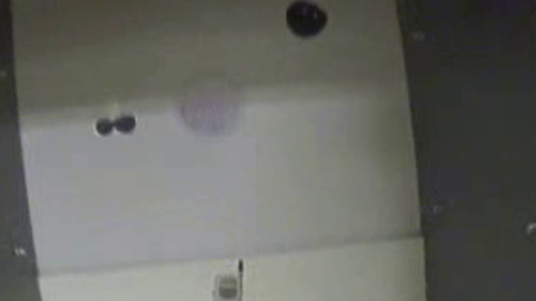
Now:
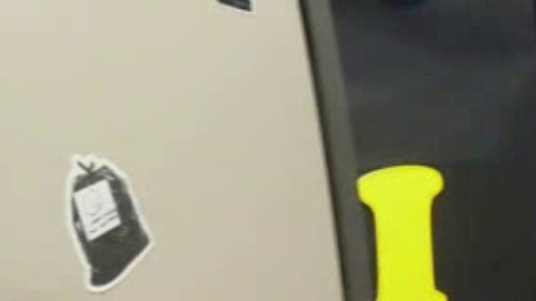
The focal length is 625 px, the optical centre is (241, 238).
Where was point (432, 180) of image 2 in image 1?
hidden
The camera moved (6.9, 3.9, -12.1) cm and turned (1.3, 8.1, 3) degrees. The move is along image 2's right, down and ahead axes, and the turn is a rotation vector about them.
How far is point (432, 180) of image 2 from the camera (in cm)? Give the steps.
In image 1: hidden, so can't triangulate
Depth by eye ≈ 104.5 cm
